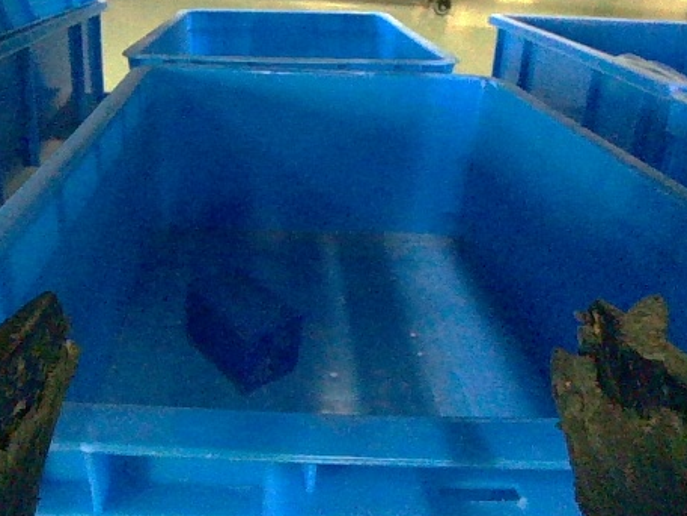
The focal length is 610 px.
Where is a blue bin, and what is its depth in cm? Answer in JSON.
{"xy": [237, 38], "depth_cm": 96.3}
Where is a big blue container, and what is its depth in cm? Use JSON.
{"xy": [609, 73], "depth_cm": 61.2}
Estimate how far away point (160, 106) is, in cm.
53.0
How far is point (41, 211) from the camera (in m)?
0.261
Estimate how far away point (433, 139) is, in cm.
55.1
